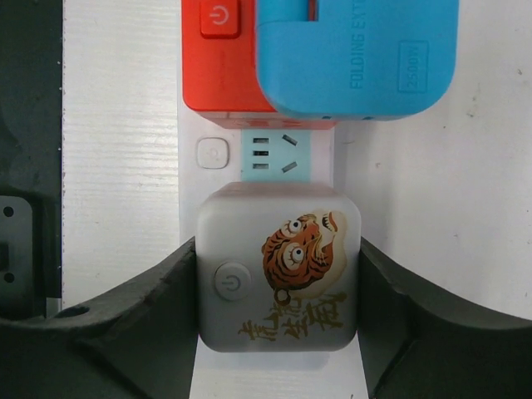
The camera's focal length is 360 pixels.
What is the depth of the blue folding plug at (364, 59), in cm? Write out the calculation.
Physical size ≈ 5.4 cm
Edges: (257, 59), (455, 59)
Size in the image = 455 − 257 = 198 px
Distance = focal length × physical size ÷ size in the image = 360 × 5.4 ÷ 198 = 9.8 cm
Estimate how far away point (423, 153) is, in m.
0.20
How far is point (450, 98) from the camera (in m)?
0.20
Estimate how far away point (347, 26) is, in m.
0.10
